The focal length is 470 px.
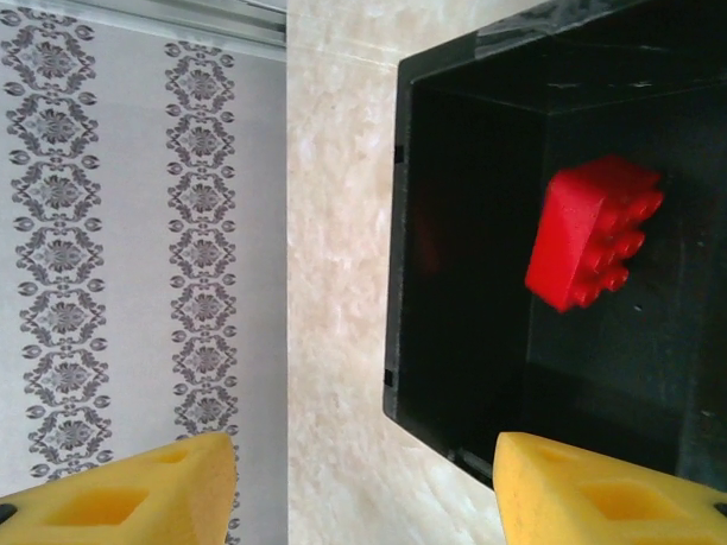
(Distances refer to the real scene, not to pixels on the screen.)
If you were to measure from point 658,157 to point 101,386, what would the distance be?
0.508 m

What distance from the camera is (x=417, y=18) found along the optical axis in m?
0.289

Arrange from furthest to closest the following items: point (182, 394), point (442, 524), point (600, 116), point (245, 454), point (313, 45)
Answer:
1. point (245, 454)
2. point (182, 394)
3. point (313, 45)
4. point (442, 524)
5. point (600, 116)

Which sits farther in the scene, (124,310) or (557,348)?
(124,310)

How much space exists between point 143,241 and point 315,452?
27.6 centimetres

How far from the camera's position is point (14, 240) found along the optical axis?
0.423 m

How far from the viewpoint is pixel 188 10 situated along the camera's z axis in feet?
1.514

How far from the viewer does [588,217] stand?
148 mm

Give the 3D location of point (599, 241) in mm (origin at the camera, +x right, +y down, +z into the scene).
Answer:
(78, -10, 154)

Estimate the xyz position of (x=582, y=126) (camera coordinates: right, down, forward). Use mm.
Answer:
(92, -61, 196)

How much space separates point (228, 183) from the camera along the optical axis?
0.519 metres

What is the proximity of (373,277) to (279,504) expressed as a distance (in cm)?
39.6

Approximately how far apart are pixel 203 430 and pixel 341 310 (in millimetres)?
264

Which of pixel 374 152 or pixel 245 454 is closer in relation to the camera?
pixel 374 152

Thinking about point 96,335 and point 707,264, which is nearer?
point 707,264

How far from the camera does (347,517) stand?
39.6 centimetres

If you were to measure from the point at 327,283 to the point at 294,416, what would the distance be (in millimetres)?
168

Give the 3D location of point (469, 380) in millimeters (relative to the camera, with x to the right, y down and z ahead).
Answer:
(47, 48, 208)

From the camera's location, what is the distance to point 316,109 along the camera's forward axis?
0.412 metres

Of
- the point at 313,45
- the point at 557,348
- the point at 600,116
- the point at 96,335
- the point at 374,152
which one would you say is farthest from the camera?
the point at 96,335

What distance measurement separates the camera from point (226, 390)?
540 mm

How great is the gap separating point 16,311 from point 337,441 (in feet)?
1.056

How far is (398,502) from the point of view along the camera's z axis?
1.078 ft
